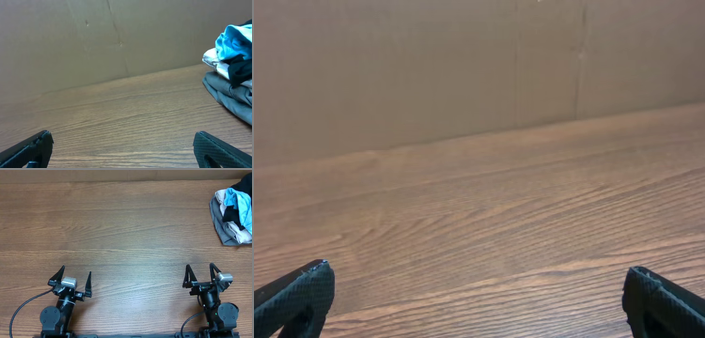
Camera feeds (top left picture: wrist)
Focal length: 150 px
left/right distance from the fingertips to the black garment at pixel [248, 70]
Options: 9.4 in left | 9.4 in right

9.4 in right

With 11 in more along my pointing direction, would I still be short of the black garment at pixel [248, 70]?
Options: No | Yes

No

